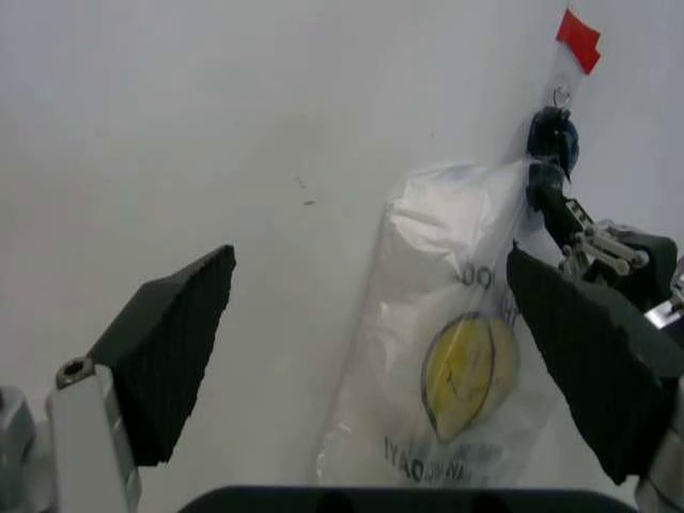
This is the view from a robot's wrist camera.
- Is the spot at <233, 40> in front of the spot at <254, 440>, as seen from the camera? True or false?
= true
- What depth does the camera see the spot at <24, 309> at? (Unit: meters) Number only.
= 0.368
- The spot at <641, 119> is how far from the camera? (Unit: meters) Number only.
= 0.416
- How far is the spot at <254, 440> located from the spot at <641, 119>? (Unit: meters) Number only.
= 0.560
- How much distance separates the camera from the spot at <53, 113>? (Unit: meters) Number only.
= 0.331
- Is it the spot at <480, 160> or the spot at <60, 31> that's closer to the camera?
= spot at <60, 31>
